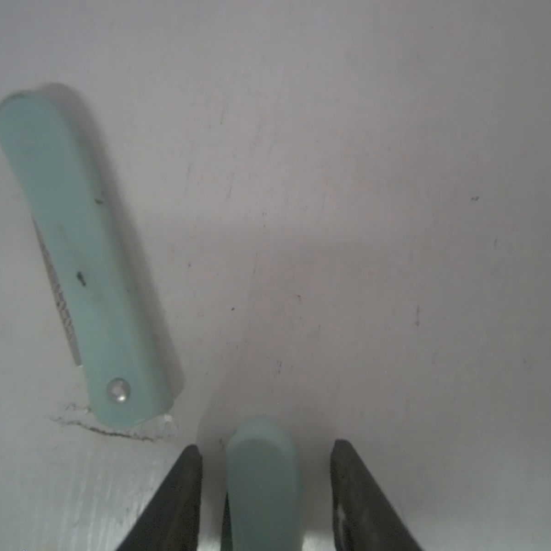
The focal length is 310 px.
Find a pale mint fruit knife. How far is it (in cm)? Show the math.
Pixel: (47, 150)
Endpoints: (26, 91), (140, 421)
Size in pixels = sqrt((140 - 26)**2 + (421 - 91)**2) = 349 px
Physical size ~ 9.5 cm
Distance from the camera = focal length * physical size / size in pixels = 310 * 9.5 / 349 = 8.4 cm
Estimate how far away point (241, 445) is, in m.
0.09
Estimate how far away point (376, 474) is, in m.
0.09
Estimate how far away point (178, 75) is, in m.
0.10
